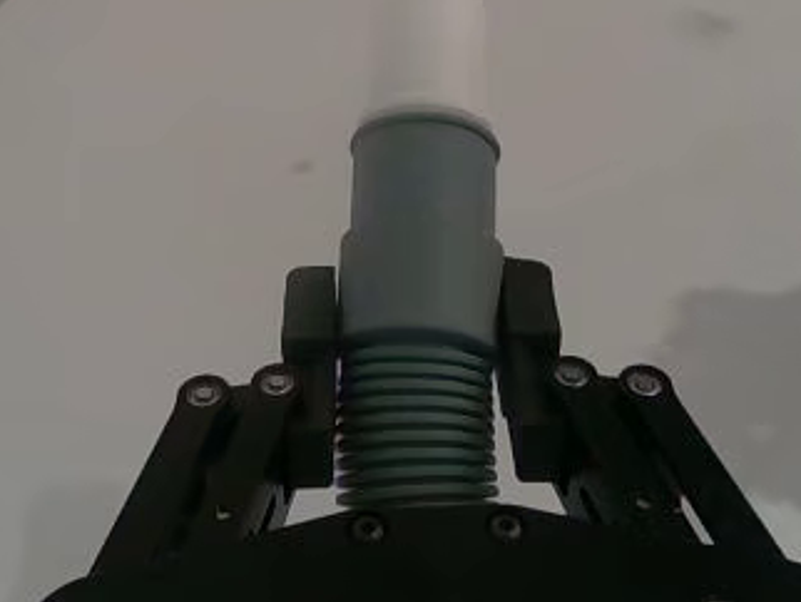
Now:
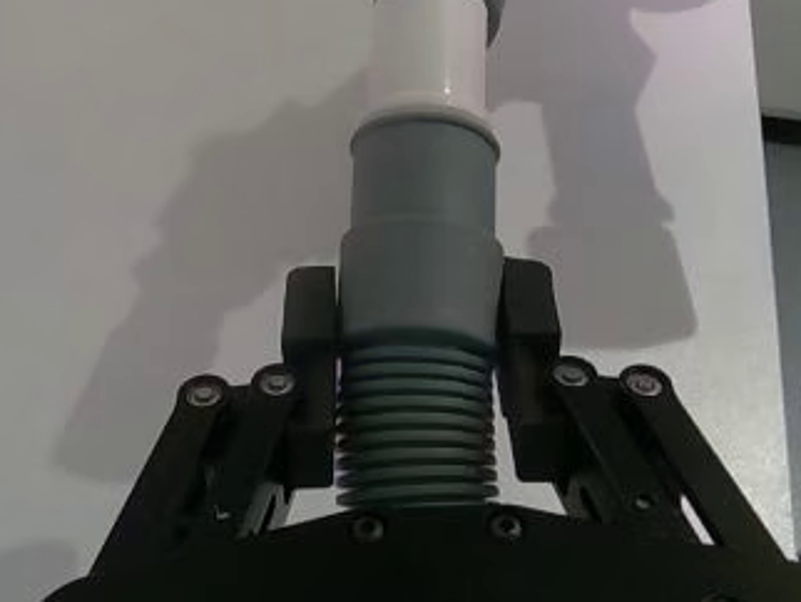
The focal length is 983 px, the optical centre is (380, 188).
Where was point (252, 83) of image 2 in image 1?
[646, 197]
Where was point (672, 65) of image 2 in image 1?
out of view
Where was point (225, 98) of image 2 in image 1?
[617, 212]
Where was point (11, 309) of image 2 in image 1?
hidden
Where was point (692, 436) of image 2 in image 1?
on the gripper
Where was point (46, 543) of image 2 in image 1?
out of view
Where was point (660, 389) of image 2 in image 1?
on the gripper
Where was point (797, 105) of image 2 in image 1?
out of view
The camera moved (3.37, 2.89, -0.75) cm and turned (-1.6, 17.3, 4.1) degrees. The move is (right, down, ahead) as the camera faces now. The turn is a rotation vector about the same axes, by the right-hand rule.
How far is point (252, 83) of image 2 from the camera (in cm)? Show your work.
In image 1: (646, 197)
Lens distortion: small
With the camera's turn undone = (646, 197) rotated by (1.6, -17.3, -4.1) degrees = (342, 162)
Disparity in x = 342 - 252 = 90 px
Pixels from centre = 342 - 380 = -38 px
Depth = (focal length · move right - pixels from centre · move ahead) / disparity = (983 · 3.37 - (-38) · (-0.75)) / 90 = (3312.71 - 28.5) / 90 = 3284.21 / 90 = 36.5 cm
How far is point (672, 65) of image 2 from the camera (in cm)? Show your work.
In image 1: out of view, so can't triangulate
Estimated depth ≈ 39.0 cm
